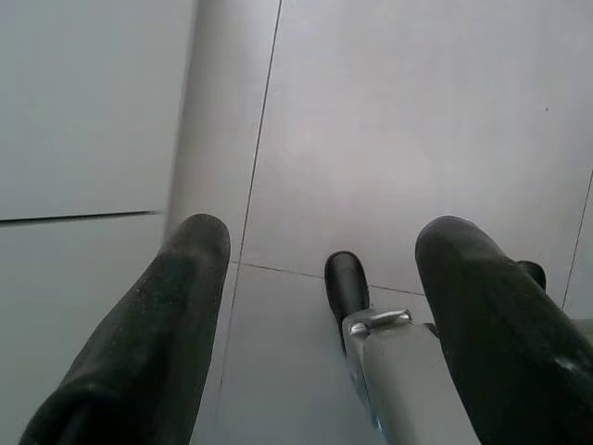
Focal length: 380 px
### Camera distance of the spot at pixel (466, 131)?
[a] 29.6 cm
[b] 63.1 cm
b

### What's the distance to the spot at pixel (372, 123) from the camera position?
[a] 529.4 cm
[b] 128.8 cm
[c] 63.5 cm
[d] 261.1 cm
c

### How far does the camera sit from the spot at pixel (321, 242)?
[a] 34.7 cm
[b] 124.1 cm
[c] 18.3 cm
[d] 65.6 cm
d

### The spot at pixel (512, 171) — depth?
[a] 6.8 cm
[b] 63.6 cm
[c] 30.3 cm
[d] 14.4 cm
b

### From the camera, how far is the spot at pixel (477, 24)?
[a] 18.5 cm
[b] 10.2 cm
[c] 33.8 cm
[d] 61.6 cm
d

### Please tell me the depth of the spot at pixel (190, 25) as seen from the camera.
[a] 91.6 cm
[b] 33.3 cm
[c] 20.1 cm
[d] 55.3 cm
d

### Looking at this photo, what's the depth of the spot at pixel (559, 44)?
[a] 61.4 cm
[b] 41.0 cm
a

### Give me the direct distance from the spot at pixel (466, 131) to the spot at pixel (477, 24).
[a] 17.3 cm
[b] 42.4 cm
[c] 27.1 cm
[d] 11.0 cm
a

